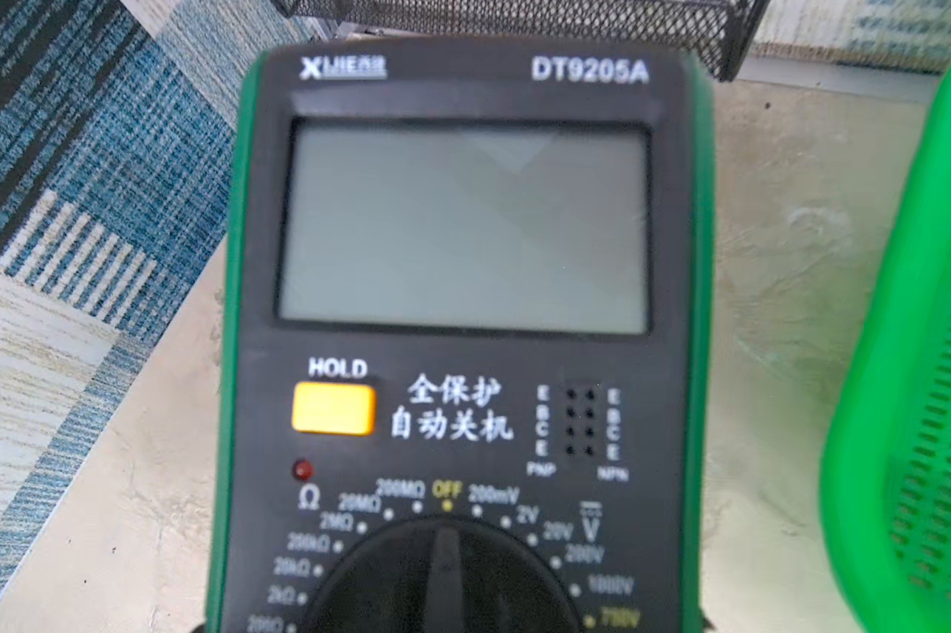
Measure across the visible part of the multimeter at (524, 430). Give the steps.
Real span: about 7.6 cm
Endpoints: (221, 424), (702, 434)
Span in the image = sqrt((702 - 221)^2 + (434 - 424)^2) = 481 px
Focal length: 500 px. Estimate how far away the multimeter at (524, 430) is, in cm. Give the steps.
Depth = focal length * real span / span in the image = 500 * 7.6 / 481 = 7.9 cm
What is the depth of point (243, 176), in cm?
8.6
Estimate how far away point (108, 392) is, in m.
0.480
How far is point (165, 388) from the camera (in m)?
0.410
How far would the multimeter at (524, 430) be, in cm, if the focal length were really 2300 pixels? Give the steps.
Depth = focal length * real span / span in the image = 2300 * 7.6 / 481 = 36.3 cm
